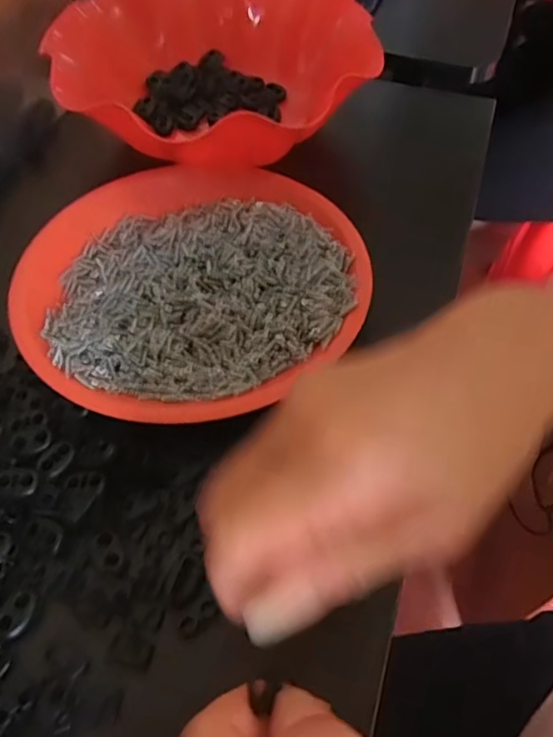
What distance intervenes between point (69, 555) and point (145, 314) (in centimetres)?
13.5

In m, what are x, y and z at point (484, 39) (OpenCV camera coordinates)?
(0.255, -0.403, 0.712)

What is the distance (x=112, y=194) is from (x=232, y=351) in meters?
0.150

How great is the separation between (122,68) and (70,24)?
46mm

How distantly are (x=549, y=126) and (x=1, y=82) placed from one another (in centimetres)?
65.6

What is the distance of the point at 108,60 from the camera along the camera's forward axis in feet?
1.486

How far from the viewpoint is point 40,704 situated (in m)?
0.227

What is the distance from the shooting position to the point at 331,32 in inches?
17.44

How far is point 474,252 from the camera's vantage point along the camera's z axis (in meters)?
1.418

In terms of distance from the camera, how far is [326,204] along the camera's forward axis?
14.39 inches

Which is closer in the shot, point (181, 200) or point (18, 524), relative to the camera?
point (18, 524)

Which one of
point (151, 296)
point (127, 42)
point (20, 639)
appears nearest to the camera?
point (20, 639)

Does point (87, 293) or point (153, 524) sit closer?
point (153, 524)

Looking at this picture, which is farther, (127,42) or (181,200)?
(127,42)

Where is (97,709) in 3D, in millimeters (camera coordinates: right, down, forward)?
(-69, 132, 229)

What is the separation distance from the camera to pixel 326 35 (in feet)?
1.462

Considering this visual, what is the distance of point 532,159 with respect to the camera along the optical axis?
817 millimetres

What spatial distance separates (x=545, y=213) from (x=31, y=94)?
29.06 inches

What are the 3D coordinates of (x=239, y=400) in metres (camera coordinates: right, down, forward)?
(-0.018, 0.015, 0.285)

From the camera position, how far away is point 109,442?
0.286 m

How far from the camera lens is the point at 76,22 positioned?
432 mm

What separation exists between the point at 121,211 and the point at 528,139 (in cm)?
64.1

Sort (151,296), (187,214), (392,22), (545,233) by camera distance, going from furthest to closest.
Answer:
(545,233), (392,22), (187,214), (151,296)
